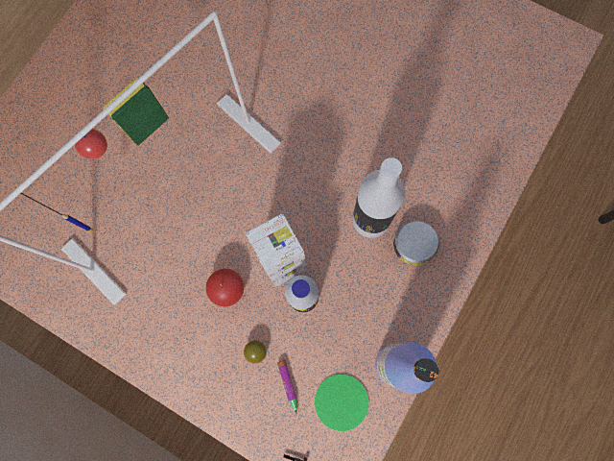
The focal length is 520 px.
range the sponge at (x=138, y=113) to the ball at (x=92, y=145): 9.0 centimetres
distance camera to the marker at (x=288, y=384): 96.3 centimetres
Euclidean distance the marker at (x=288, y=384) to the surface at (x=509, y=0): 94.4 centimetres
distance camera to the bottle at (x=302, y=294): 85.8 centimetres
